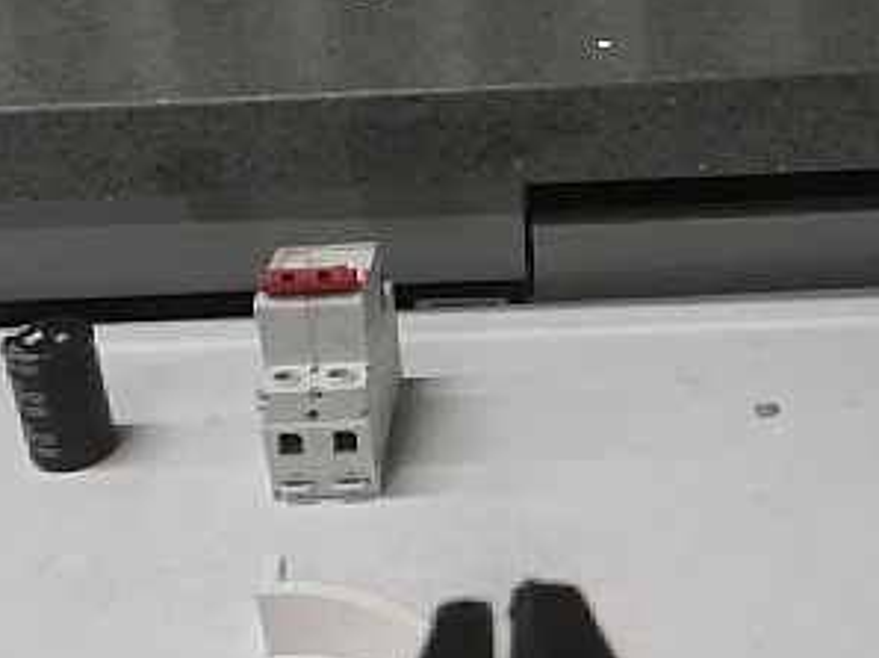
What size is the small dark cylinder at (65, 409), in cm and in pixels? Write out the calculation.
Actual span ≈ 5.2 cm
Opposite edges: (41, 319), (81, 467)
Apparent span = √((81 − 41)² + (467 − 319)²) = 153 px
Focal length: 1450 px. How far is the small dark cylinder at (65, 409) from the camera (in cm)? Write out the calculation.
Distance = focal length × actual span ÷ apparent span = 1450 × 5.2 ÷ 153 = 49.3 cm
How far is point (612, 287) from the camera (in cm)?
58.5
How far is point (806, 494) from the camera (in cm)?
46.1
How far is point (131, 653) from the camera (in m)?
0.41
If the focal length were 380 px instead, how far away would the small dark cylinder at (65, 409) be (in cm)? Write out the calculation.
Distance = focal length × actual span ÷ apparent span = 380 × 5.2 ÷ 153 = 12.9 cm
